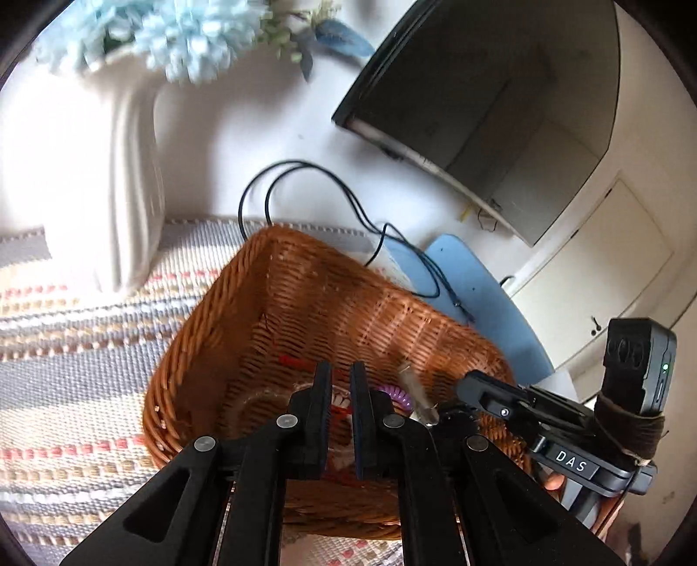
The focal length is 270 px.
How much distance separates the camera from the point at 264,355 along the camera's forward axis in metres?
0.185

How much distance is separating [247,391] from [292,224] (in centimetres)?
22.5

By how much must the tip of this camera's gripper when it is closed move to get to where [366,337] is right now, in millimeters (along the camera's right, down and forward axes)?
(21, 2, 117)

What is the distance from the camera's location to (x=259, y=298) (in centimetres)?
19.6

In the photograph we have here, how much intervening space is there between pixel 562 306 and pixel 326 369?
2469 millimetres

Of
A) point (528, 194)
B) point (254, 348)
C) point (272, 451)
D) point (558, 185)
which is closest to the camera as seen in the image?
point (272, 451)

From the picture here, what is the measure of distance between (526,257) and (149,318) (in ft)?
7.030

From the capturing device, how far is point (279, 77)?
0.174 m

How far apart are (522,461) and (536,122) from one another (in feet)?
1.235

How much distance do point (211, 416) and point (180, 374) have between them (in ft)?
0.141

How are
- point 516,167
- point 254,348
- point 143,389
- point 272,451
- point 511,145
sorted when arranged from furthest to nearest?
1. point 516,167
2. point 511,145
3. point 254,348
4. point 143,389
5. point 272,451

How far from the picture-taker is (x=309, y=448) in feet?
0.238

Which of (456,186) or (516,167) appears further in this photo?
(516,167)

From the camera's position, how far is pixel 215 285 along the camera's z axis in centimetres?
13.8

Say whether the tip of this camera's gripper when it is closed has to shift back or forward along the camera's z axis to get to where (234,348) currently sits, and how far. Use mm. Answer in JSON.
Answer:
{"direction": "forward", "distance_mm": 29}

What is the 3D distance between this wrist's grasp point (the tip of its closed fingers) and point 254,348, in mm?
82

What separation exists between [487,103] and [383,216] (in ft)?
0.877

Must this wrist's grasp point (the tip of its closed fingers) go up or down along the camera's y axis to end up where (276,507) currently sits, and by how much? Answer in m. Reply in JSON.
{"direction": "down", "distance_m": 0.016}

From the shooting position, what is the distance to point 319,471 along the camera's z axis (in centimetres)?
6.8

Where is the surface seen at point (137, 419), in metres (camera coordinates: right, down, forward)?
(-0.127, 0.075, 0.117)

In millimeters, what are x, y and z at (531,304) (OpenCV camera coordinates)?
(1654, 65, 1946)

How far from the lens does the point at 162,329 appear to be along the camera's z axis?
0.535ft

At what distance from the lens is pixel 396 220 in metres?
0.450

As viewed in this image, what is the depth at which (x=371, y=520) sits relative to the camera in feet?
0.306

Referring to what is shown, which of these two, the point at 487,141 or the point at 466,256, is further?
the point at 466,256

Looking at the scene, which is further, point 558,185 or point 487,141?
point 558,185

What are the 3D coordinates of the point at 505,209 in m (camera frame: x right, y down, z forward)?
(0.275, -0.149, 0.380)
